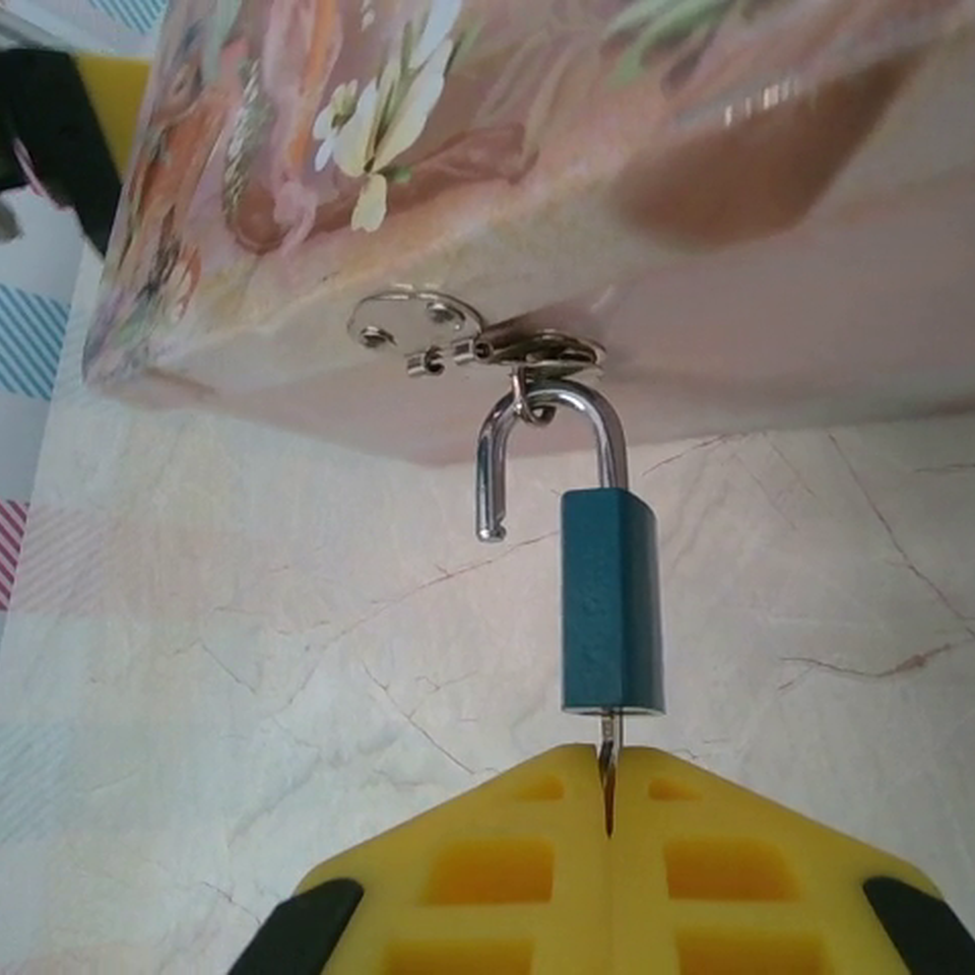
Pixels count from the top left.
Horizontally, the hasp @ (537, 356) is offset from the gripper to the left.
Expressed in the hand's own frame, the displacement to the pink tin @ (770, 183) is 1.3 cm right, 6.6 cm up and 0.5 cm forward.
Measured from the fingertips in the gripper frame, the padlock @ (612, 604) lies 0.0 cm right, 2.0 cm up and 0.9 cm forward.
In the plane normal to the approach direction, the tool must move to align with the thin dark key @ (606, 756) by 0.1 cm left and 0.8 cm up.
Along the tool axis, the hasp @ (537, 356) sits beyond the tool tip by 4.2 cm.
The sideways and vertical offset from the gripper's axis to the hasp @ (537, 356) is 1.0 cm left and 3.9 cm up.
